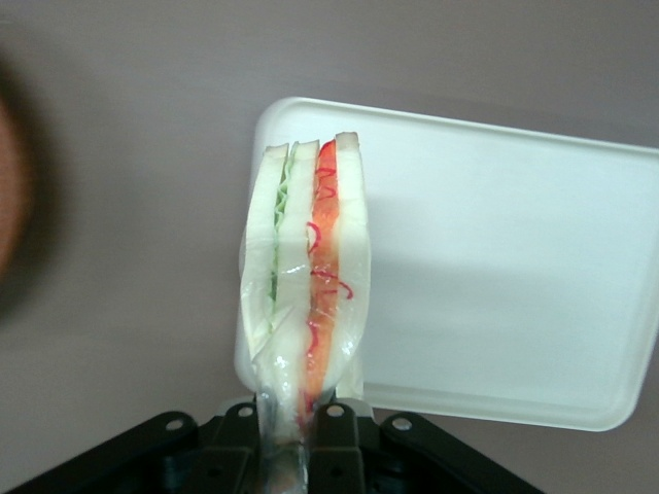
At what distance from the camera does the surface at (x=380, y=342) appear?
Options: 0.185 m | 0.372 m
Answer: 0.372 m
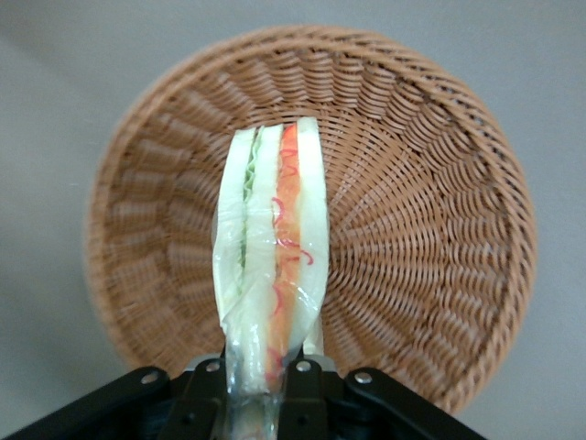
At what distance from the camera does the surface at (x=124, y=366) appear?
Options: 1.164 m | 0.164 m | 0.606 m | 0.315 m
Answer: 0.315 m
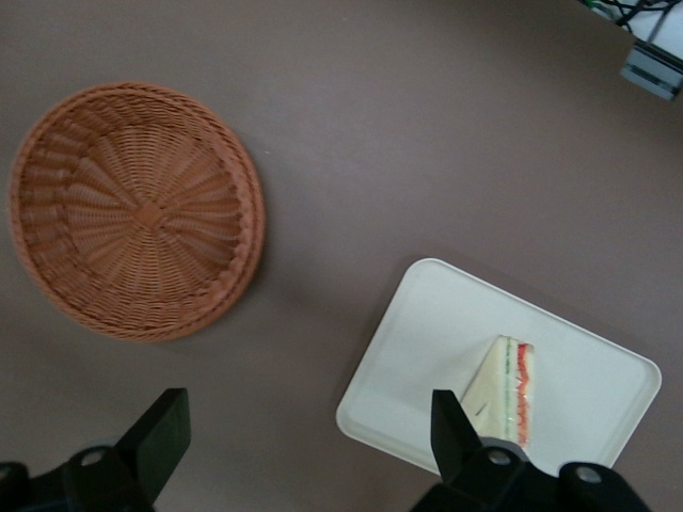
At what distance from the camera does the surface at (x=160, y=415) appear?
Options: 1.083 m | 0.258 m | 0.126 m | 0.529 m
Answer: 0.126 m
